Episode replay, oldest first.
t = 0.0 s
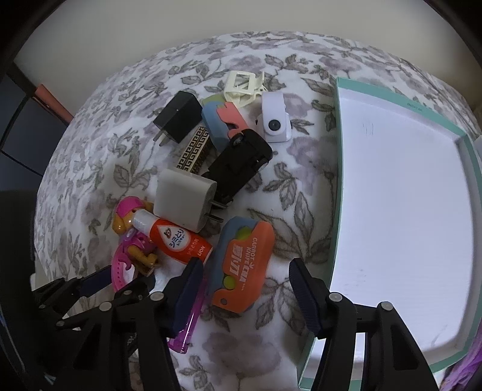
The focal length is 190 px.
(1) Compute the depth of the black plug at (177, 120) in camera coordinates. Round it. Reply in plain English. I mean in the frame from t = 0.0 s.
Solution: Somewhere near 18 cm.
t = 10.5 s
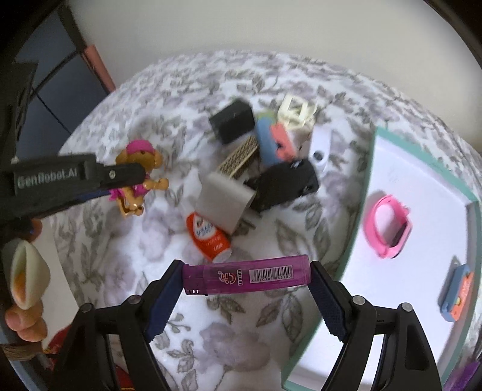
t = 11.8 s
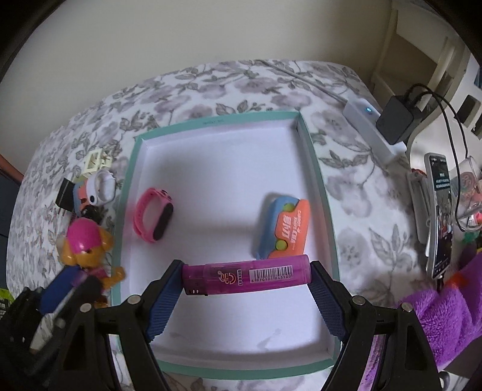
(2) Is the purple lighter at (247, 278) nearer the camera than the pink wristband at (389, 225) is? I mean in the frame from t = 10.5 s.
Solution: yes
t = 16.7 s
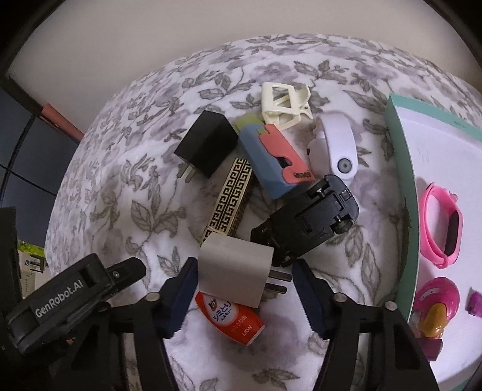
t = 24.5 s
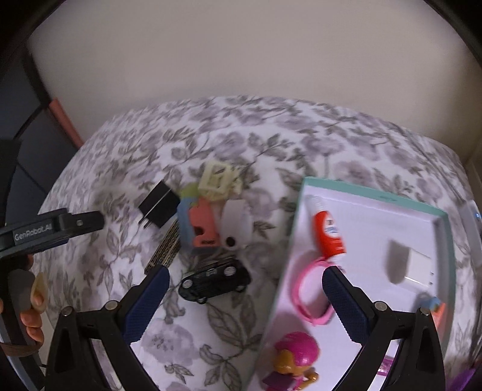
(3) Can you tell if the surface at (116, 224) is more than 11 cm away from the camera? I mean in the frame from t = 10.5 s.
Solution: yes
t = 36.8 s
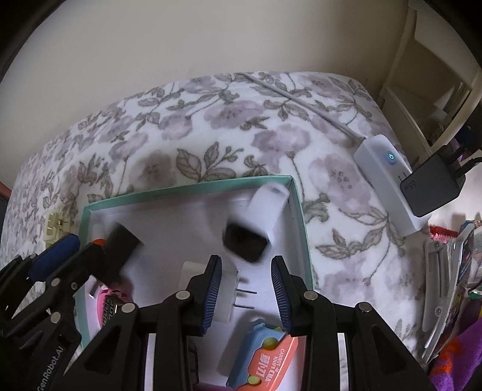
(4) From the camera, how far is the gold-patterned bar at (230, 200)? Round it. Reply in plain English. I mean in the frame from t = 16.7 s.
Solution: I'd say 14 cm.
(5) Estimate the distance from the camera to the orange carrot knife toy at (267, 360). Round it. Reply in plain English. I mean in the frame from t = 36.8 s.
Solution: 10 cm, roughly.
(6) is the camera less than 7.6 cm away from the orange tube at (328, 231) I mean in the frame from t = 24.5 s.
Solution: no
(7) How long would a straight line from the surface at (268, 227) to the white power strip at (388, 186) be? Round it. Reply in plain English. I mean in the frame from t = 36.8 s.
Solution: They're about 14 cm apart.
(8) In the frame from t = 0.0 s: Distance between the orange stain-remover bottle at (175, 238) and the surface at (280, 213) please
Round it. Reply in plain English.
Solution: I'd say 9 cm.
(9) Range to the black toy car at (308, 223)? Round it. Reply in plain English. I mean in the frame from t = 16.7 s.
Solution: Somewhere near 11 cm.
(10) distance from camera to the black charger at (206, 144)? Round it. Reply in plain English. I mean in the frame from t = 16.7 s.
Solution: It's about 15 cm away.
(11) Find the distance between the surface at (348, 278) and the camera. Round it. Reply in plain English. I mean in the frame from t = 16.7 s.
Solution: Around 11 cm.
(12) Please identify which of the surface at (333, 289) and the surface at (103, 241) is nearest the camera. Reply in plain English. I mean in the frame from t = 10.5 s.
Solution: The surface at (333, 289), it seems.
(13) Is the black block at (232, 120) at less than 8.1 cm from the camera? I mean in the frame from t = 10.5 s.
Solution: no
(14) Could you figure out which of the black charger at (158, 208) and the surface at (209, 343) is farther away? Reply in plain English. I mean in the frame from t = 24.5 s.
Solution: Probably the black charger at (158, 208).
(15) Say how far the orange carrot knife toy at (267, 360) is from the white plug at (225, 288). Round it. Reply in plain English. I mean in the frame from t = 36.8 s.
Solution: Roughly 7 cm in a straight line.
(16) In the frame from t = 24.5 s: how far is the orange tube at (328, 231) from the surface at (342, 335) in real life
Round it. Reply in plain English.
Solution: About 11 cm apart.
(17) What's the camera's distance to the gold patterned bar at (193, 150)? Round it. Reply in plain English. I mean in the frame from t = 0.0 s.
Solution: It's about 17 cm away.
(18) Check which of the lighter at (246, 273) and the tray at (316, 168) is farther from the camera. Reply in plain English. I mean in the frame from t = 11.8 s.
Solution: The tray is deeper.
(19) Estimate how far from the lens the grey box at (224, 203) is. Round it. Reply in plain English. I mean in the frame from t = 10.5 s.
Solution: Depth: 15 cm.
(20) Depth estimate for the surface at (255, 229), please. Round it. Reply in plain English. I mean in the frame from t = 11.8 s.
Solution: The surface at (255, 229) sits about 19 cm away.
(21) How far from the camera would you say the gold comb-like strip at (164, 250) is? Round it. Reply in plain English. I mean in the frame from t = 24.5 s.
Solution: Depth: 20 cm.
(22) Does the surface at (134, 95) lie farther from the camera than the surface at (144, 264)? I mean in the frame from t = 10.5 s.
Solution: yes
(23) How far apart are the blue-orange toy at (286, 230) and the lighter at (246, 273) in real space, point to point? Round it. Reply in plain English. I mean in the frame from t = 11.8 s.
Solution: Straight line: 7 cm.
